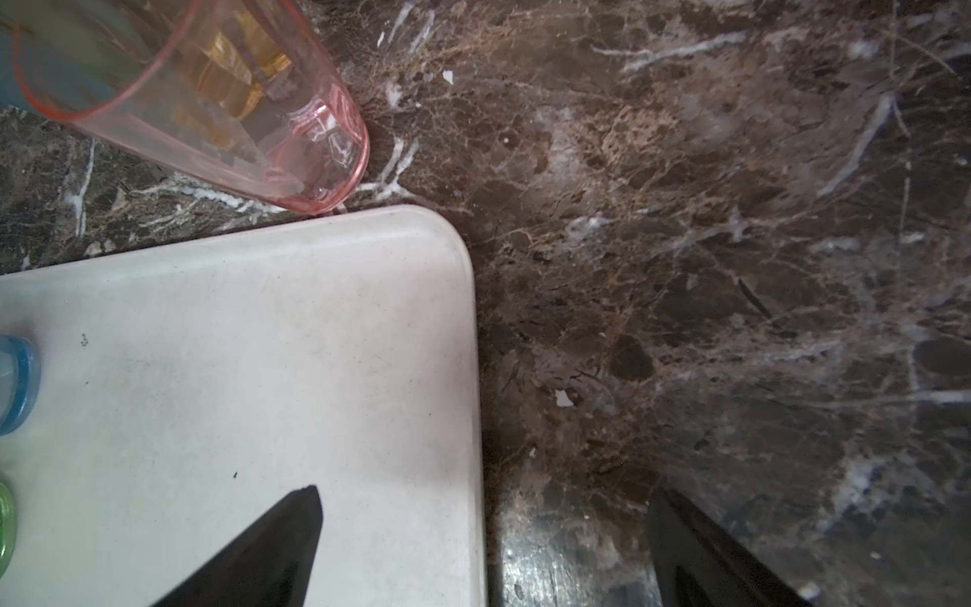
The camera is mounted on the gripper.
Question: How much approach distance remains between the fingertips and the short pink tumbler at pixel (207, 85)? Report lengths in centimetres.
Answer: Roughly 5.4 cm ahead of the tips.

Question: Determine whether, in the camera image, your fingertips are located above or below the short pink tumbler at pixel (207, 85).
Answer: In the camera image, the fingertips are below the short pink tumbler at pixel (207, 85).

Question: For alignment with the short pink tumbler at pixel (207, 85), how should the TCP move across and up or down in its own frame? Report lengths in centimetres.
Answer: You'd move 8.2 cm to the left and 9.9 cm up.

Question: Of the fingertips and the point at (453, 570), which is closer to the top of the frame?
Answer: The fingertips are closer to the top edge than the point at (453, 570).

